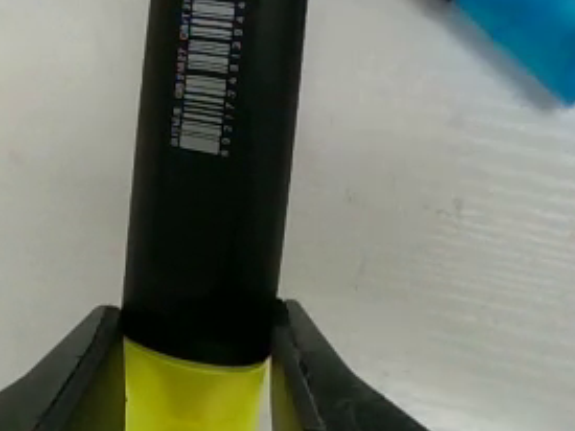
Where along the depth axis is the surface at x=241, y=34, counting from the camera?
12.6 centimetres.
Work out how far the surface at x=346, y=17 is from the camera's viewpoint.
Approximately 17.5 centimetres.
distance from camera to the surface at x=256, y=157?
Looks like 13.1 centimetres.
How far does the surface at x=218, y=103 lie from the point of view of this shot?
About 12.9 centimetres from the camera.
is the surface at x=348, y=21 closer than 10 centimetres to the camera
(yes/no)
no
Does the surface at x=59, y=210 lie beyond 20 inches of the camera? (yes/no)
no
